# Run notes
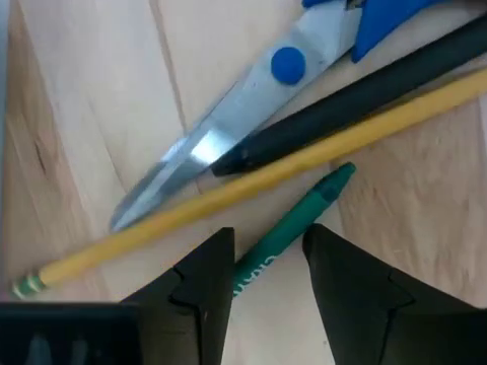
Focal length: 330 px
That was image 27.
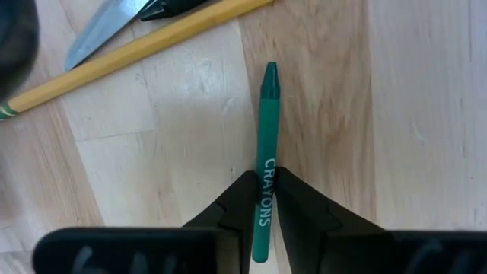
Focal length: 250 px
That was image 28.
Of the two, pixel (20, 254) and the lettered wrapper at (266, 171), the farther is pixel (20, 254).
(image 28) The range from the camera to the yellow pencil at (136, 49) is 7.9cm.
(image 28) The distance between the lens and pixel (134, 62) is 8.1cm.
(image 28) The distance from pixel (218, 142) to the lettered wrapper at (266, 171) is 2.0cm.
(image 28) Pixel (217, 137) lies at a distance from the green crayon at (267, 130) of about 1.8cm.
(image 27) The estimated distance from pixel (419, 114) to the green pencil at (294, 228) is 4.3cm.
